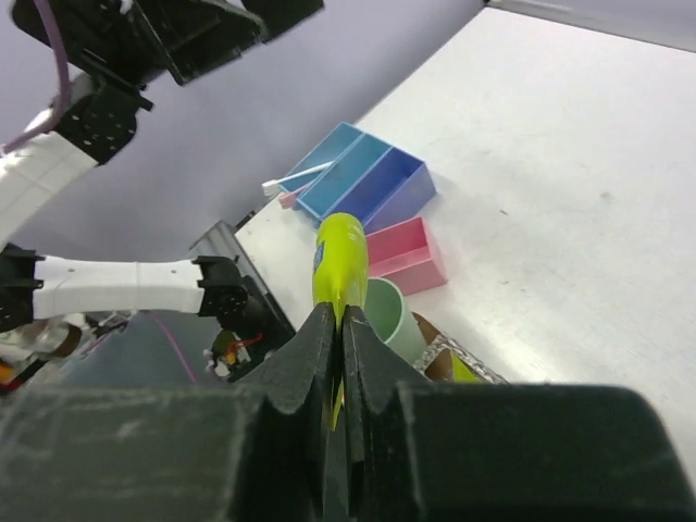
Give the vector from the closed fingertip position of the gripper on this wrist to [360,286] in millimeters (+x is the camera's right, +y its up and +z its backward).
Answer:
(9, 8, -28)

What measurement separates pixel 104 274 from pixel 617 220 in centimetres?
64.3

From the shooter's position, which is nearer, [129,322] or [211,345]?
[211,345]

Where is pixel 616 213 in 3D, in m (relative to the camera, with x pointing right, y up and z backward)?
(0.340, 0.058, -0.534)

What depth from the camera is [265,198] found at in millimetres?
935

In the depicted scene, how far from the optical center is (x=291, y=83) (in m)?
0.819

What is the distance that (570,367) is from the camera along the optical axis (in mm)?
471

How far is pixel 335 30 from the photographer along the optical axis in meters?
0.805

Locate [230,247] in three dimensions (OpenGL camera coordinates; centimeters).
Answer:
(-23.0, 2.4, -85.2)

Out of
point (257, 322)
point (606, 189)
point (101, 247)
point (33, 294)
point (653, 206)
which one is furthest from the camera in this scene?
point (101, 247)

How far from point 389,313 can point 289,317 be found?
0.782 feet

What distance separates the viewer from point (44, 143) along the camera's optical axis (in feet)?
1.261

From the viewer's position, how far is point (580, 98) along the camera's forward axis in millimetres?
647

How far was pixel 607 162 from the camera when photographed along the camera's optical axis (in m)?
0.574

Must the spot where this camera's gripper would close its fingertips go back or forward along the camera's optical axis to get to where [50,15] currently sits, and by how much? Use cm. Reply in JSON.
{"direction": "forward", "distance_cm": 17.4}

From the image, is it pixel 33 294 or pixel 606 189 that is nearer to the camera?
pixel 33 294

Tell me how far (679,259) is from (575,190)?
15.0 centimetres

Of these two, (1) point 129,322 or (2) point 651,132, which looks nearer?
(2) point 651,132

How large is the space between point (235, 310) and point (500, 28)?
0.718 meters

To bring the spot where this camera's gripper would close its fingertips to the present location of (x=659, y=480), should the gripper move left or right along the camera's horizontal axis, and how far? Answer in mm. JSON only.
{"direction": "right", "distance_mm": 25}

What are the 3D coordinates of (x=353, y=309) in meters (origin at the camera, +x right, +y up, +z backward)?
(0.003, -0.016, -0.135)

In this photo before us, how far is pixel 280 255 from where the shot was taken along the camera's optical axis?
2.555 feet

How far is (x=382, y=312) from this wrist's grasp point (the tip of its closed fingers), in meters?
0.362

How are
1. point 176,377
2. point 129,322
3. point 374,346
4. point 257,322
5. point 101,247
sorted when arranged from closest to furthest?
point 374,346 < point 257,322 < point 176,377 < point 101,247 < point 129,322

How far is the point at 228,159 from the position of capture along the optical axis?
2.757ft

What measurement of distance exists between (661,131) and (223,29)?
570mm

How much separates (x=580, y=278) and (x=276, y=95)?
2.018ft
